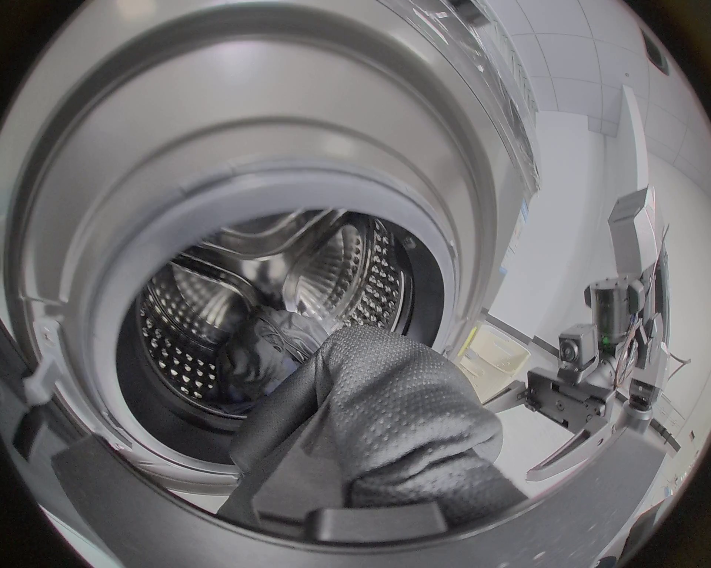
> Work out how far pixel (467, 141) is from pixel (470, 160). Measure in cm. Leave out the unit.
1.5
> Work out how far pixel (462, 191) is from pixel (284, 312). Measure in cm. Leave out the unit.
33.8
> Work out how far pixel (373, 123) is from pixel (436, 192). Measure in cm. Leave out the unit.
6.5
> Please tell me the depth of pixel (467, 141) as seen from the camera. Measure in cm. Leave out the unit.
10.6
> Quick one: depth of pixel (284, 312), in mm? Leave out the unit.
356
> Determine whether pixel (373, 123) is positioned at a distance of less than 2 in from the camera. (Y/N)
N
